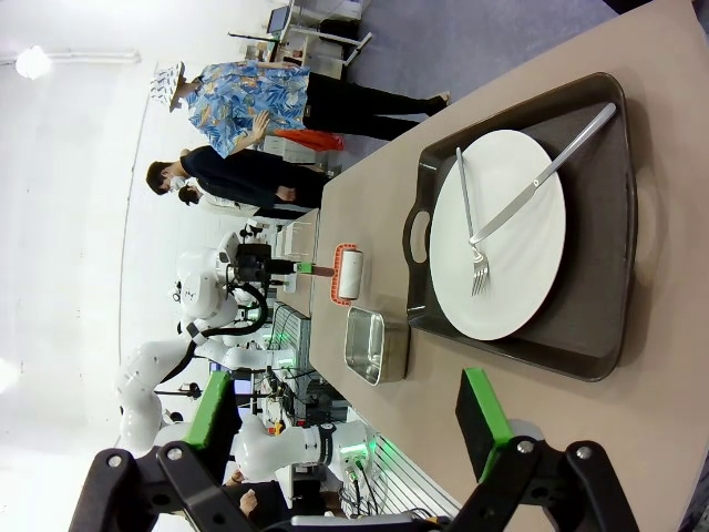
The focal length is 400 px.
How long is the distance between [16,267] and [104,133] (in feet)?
6.483

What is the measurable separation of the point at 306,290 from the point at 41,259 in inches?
147.84

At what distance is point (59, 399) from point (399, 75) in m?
5.114

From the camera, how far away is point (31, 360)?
144.65 inches

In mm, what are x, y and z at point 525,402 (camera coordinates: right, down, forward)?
(195, 148, 418)

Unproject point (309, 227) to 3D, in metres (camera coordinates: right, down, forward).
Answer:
(-0.253, -0.256, 2.193)

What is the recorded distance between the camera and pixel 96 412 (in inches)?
157.71

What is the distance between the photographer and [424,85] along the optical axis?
2450 mm

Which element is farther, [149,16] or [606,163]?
[149,16]

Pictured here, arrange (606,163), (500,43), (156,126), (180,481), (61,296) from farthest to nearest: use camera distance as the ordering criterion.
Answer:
(156,126), (61,296), (500,43), (606,163), (180,481)

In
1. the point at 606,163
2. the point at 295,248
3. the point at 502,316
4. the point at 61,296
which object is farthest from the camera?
the point at 61,296

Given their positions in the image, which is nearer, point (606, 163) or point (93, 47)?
point (606, 163)

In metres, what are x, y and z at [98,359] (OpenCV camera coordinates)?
(-3.074, 1.018, 4.040)

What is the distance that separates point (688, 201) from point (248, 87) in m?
2.018

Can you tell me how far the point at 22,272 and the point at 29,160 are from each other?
54.02 inches

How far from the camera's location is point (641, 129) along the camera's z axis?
28.9 centimetres

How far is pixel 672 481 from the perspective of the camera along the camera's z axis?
0.225 meters

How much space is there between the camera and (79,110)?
383.3 centimetres

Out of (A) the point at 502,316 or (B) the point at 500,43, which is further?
(B) the point at 500,43

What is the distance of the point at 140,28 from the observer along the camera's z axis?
141.77 inches

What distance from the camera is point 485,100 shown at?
1.733ft

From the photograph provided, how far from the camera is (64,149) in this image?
12.484 feet

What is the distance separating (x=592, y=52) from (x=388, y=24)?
332.3 cm
